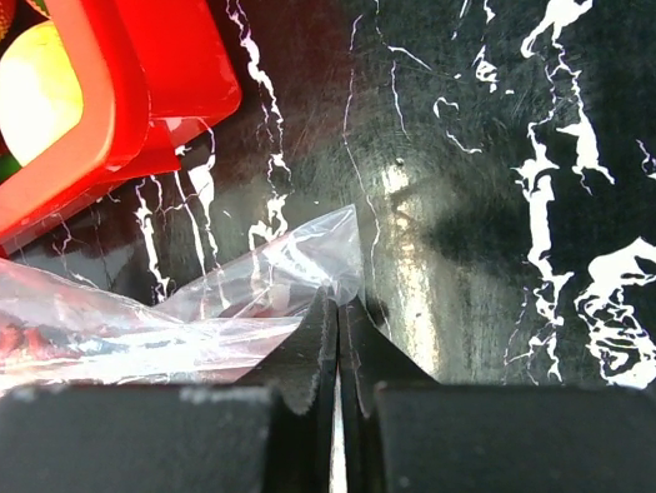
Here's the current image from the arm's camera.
Checking: how far is the spot at [339, 5] from my camera right now? Round it. Tell me briefly.
Close to 17 cm.

Estimate the camera's range to the spot at [119, 159]. Round it. Tell me briefly.
Around 14 cm.

Could you check which is nearer to the camera, the spot at [106, 272] or the spot at [54, 129]? Answer in a sentence.
It's the spot at [54, 129].

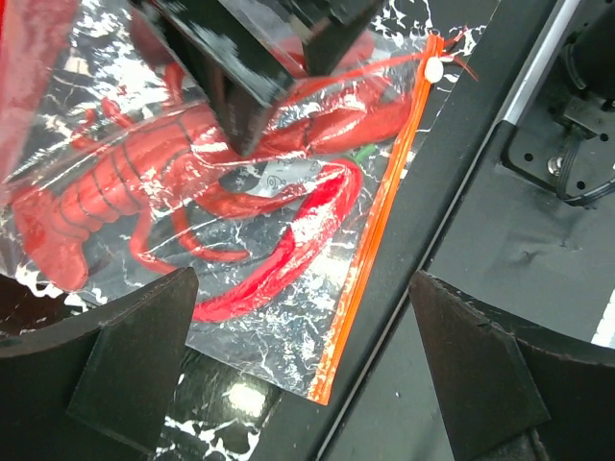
Checking: how far is the spot at [525, 361] from my camera right now? Round it. Tell me briefly.
Close to 7 cm.

Estimate the camera's range to the spot at [225, 78]. Round it. Tell me briefly.
Around 17 cm.

Could you check which is nearer to the camera, the spot at [154, 370] or the spot at [318, 392]? Answer in a sentence.
It's the spot at [154, 370].

